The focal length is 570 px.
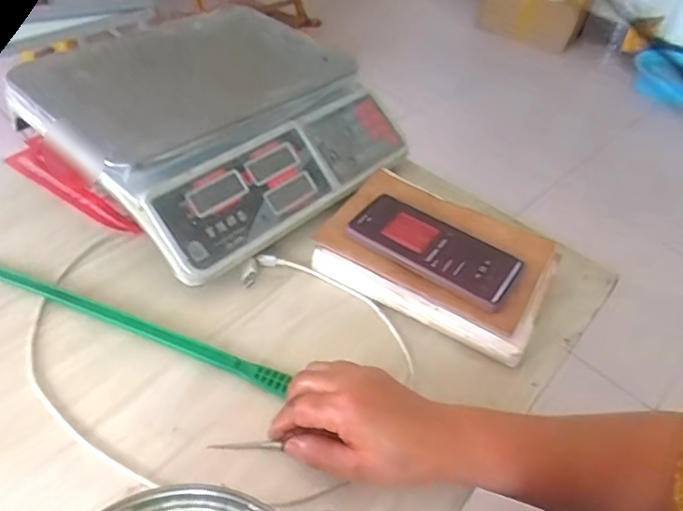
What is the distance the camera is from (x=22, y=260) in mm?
540

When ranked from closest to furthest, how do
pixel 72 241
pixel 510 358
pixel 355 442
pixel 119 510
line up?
pixel 119 510
pixel 355 442
pixel 510 358
pixel 72 241

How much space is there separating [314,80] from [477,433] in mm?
427

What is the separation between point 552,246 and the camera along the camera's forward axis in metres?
0.573

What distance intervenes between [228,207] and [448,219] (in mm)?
219

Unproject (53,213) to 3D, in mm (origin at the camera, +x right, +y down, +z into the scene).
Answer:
(-294, -43, 577)

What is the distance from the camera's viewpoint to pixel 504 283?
51.5 centimetres

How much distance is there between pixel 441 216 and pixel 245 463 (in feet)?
1.005

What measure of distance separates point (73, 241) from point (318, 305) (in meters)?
0.250

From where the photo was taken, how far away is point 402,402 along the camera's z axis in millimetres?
379

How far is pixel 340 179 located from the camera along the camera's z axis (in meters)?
0.616

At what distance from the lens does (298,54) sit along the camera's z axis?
0.661 m

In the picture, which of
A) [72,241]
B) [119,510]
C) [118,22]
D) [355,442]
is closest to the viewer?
[119,510]

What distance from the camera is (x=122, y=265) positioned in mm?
530

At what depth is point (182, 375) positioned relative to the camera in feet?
1.496

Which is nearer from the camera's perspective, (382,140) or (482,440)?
(482,440)

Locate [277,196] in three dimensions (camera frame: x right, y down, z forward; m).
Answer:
(-0.064, -0.059, 0.566)

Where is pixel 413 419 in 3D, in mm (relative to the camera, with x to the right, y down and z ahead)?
(48, 108, 376)

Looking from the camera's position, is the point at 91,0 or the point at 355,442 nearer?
the point at 355,442

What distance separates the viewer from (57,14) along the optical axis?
157.0 centimetres

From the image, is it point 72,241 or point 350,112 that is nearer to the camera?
point 72,241

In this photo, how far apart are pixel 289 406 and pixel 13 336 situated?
251 millimetres

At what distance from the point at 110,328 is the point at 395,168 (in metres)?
0.353
